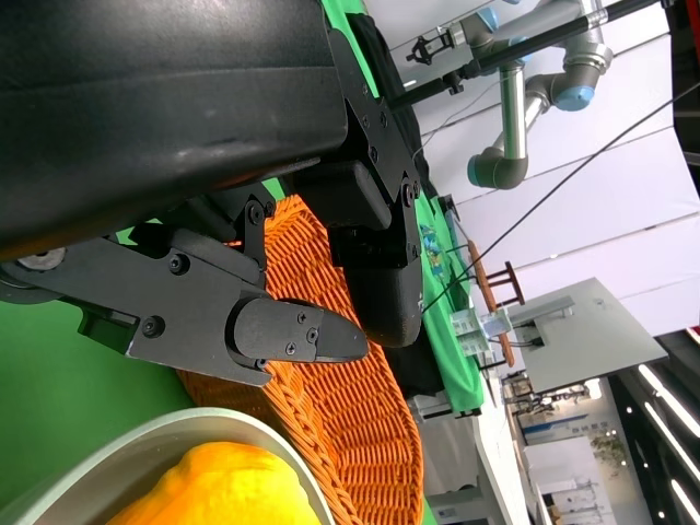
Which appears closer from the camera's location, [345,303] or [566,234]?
[345,303]

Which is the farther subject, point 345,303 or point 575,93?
point 575,93

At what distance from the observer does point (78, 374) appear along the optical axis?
0.226 metres

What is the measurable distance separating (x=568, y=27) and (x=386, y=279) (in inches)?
29.54

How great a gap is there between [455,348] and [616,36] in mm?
1390

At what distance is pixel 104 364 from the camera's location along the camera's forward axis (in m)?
0.241

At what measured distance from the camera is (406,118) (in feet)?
3.774

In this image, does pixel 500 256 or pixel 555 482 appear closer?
pixel 500 256

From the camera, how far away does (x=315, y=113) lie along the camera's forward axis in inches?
3.70

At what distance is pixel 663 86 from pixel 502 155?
0.774 metres

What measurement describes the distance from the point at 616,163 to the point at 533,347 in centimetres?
90.5

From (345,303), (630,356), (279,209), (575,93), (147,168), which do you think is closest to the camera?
(147,168)

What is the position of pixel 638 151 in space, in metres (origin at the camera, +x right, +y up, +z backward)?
(1.109, 0.445, -1.674)

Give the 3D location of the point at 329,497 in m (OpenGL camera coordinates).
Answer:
(-0.016, -0.133, -0.242)

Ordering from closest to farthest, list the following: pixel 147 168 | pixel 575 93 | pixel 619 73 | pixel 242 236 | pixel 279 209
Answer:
pixel 147 168
pixel 242 236
pixel 279 209
pixel 575 93
pixel 619 73

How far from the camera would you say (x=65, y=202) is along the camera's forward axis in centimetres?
6.1

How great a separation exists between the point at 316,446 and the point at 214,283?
0.165m

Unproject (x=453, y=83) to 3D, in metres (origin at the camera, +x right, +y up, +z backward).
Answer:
(0.163, 0.308, -0.728)

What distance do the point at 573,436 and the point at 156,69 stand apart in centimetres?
559.3

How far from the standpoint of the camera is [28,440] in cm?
19.4

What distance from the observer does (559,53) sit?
4.778ft

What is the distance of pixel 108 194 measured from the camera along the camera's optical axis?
0.064 metres

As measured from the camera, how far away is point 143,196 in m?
0.068
